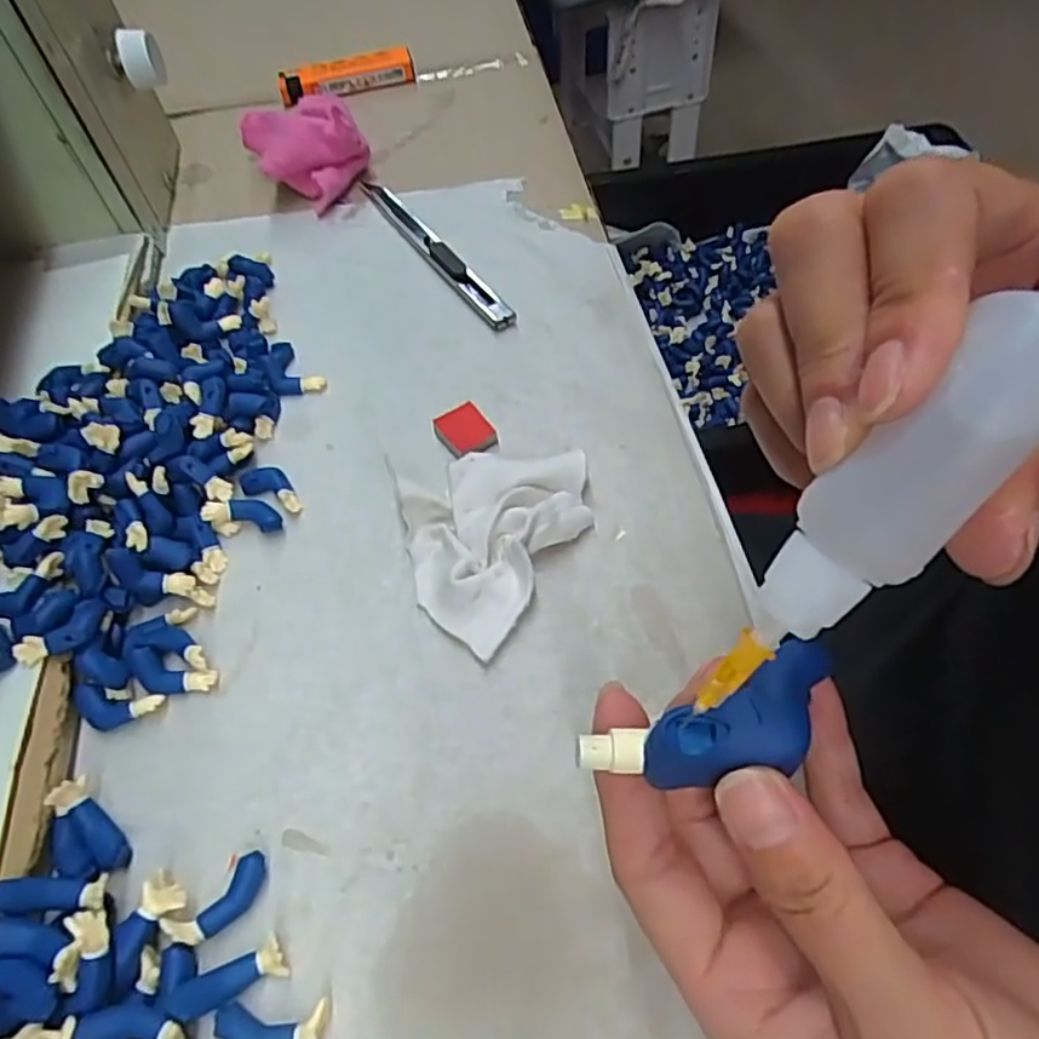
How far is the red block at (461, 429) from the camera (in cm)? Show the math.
Edge pixels: (441, 443), (487, 419)
Real size parallel to the image plane ≈ 2.1 cm
Size in the image = sqrt((487 - 441)^2 + (443 - 419)^2) = 52 px
Focal length ≈ 760 px
Distance = focal length * real size / size in the image = 760 * 2.1 / 52 = 30.7 cm
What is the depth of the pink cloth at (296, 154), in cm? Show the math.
Edge pixels: (248, 111), (322, 215)
Real size parallel to the image plane ≈ 6.6 cm
Size in the image = sqrt((322 - 248)^2 + (215 - 111)^2) = 128 px
Distance = focal length * real size / size in the image = 760 * 6.6 / 128 = 39.2 cm
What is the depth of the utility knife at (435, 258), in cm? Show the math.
Edge pixels: (362, 180), (509, 327)
Real size parallel to the image plane ≈ 10.0 cm
Size in the image = sqrt((509 - 362)^2 + (327 - 180)^2) = 208 px
Distance = focal length * real size / size in the image = 760 * 10.0 / 208 = 36.5 cm
